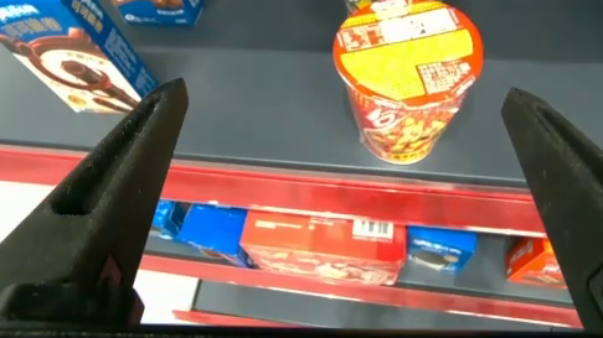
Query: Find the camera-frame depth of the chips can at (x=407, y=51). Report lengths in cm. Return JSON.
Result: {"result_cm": 26}
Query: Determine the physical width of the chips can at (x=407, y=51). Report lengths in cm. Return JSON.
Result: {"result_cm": 9}
